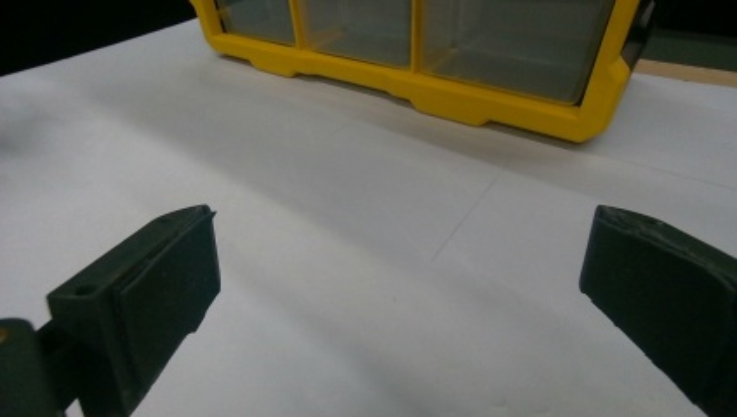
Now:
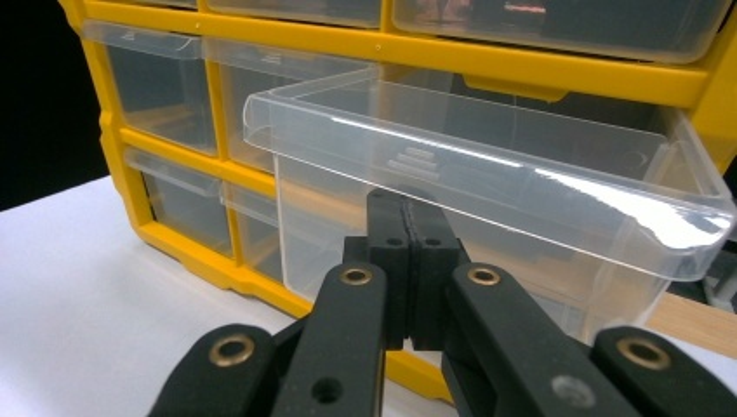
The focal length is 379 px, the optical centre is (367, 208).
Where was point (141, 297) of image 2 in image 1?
[220, 85]
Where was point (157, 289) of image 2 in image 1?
[232, 80]
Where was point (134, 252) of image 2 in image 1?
[210, 63]
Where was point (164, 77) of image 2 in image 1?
out of view
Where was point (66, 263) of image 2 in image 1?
[157, 70]
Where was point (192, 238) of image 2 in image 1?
[258, 38]
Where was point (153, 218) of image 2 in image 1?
[223, 31]
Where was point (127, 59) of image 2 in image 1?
out of view
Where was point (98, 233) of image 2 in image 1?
[179, 54]
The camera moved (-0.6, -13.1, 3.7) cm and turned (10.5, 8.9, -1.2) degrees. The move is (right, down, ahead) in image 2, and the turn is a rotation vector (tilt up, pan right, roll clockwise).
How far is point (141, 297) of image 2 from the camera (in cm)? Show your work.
In image 1: (220, 85)
Lens distortion: small
Corrected for the turn = (220, 85) rotated by (-10.5, -8.9, 1.2) degrees = (158, 148)
Parallax in y = 148 - 297 = -149 px
Pixels from centre = 148 - 208 = -60 px
Depth = (focal length × move down - pixels from centre × move ahead) / parallax = (379 × (-13.1) - (-60) × 3.7) / (-149) = (-4964.9 - (-222)) / (-149) = -4742.9 / (-149) = 31.8 cm
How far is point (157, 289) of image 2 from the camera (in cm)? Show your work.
In image 1: (232, 80)
Lens distortion: small
Corrected for the turn = (232, 80) rotated by (-10.5, -8.9, 1.2) degrees = (171, 144)
Parallax in y = 144 - 289 = -145 px
Pixels from centre = 144 - 208 = -64 px
Depth = (focal length × move down - pixels from centre × move ahead) / parallax = (379 × (-13.1) - (-64) × 3.7) / (-145) = (-4964.9 - (-236.8)) / (-145) = -4728.1 / (-145) = 32.6 cm
